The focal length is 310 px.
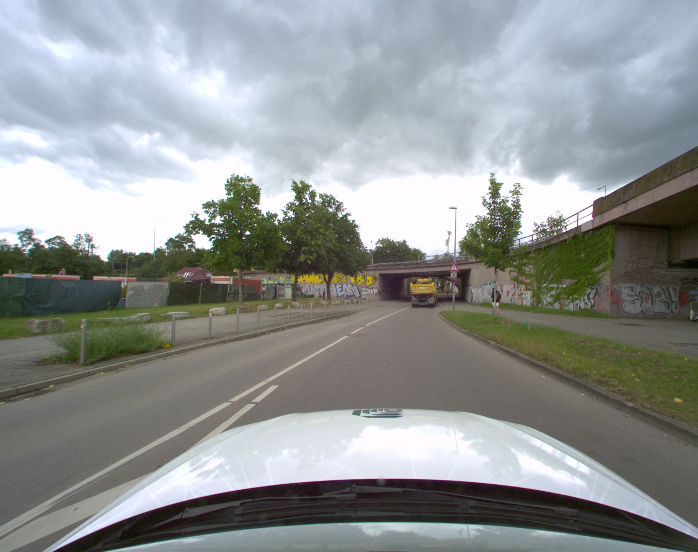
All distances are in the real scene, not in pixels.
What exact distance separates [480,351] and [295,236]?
26503mm

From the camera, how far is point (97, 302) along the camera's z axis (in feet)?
60.1

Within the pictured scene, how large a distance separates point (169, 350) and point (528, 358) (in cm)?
877

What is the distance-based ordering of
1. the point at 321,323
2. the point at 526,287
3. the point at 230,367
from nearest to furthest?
the point at 230,367 → the point at 321,323 → the point at 526,287

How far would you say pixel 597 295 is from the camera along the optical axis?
18257 millimetres

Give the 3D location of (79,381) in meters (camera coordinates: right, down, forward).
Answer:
(-4.74, 1.85, 5.73)

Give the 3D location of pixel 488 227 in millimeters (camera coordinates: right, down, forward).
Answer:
(6163, -2094, 13123)

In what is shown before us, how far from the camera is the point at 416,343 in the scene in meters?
9.28

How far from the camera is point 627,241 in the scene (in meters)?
17.0

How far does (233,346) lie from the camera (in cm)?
925

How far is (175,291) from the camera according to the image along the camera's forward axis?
946 inches

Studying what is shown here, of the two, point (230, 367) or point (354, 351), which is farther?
point (354, 351)

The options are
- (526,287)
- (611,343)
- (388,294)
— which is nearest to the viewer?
(611,343)

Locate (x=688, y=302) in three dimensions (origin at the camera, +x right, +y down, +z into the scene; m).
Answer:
(19.69, 1.49, 16.18)

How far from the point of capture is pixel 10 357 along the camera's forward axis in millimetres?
7641

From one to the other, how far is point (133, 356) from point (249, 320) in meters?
10.1

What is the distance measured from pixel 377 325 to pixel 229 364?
30.0 ft

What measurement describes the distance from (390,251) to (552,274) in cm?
5544

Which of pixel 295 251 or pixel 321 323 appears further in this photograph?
pixel 295 251

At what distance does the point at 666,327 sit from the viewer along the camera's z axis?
11884 mm

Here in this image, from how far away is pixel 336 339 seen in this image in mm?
10347

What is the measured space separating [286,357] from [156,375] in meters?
2.60

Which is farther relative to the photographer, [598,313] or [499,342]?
[598,313]
